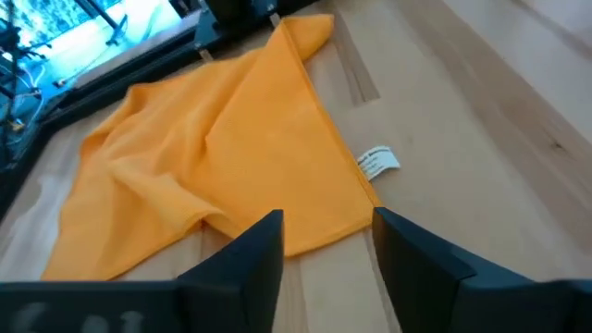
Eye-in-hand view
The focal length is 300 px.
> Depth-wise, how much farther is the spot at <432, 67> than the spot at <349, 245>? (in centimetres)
around 5.9 cm
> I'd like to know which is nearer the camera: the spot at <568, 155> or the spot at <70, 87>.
the spot at <568, 155>
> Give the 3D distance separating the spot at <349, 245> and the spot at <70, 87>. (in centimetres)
around 60.2 cm
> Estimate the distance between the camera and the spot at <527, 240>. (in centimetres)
around 15.2 cm
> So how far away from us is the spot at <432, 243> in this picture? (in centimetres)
around 7.5 cm
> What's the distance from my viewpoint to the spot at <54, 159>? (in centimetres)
around 43.3 cm
